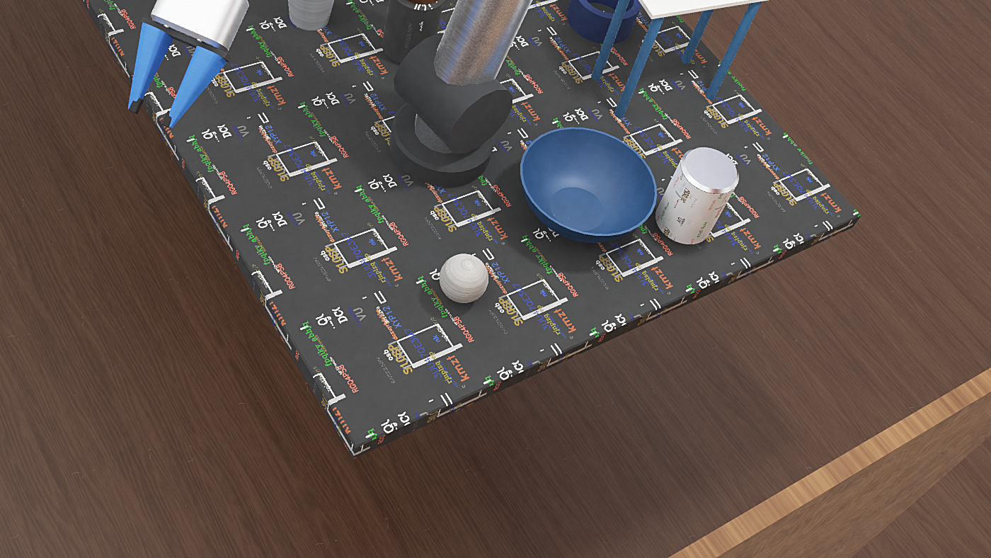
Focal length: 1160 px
**Question:** How much distance separates the camera from the ball at (464, 278)?
**Answer:** about 1.31 m

**Question:** Find the depth of the can at (696, 195).
**Answer:** about 1.40 m

**Question:** How far back from the lens is the bowl at (587, 184)?
**Answer:** about 1.50 m

